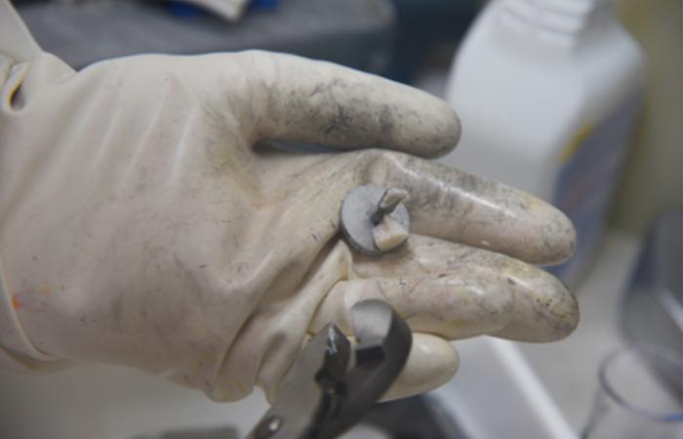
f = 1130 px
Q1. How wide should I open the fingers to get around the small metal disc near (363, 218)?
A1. 0.021 metres

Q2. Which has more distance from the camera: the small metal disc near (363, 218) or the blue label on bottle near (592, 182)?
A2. The blue label on bottle, by depth.

